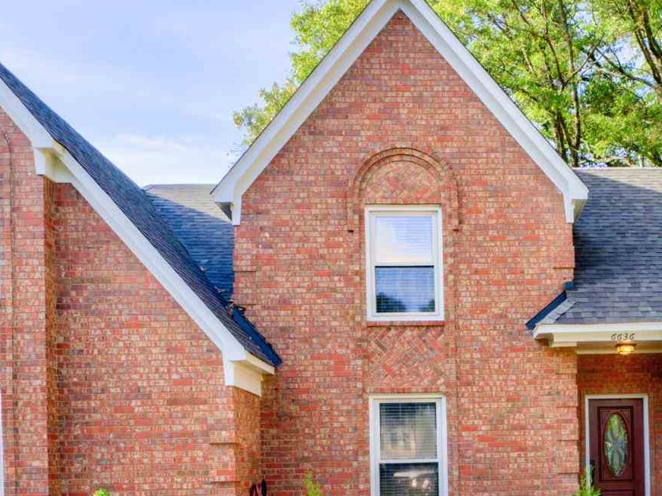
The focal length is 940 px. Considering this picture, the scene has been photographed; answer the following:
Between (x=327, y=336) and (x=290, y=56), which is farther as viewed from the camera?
(x=290, y=56)

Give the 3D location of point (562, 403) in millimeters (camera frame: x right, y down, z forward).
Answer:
(3419, 2296, 13468)

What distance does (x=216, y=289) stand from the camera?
15.1 meters

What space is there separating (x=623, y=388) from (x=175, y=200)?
888cm

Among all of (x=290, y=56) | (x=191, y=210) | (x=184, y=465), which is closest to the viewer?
(x=184, y=465)

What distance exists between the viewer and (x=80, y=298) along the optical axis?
1306 cm

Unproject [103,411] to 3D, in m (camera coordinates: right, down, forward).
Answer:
(-2.94, 2.16, 12.85)

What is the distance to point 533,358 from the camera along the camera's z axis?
534 inches

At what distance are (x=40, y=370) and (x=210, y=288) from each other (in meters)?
2.87

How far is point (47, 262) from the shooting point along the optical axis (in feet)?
42.5

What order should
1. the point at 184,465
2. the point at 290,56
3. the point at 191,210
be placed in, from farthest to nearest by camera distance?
the point at 290,56 > the point at 191,210 > the point at 184,465

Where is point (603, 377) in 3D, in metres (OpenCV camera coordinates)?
(4.36, 2.07, 14.58)

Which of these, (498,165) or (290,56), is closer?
(498,165)

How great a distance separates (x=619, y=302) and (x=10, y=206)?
8444 millimetres

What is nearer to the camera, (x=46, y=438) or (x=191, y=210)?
(x=46, y=438)

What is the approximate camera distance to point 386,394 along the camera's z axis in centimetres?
1385

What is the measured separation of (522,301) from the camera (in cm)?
1375

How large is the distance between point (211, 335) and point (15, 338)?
251 cm

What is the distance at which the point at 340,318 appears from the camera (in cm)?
1399

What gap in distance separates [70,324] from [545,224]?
6834 millimetres

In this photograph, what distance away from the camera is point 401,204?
46.1 feet

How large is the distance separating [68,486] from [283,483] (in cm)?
291

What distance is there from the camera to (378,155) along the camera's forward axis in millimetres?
14123
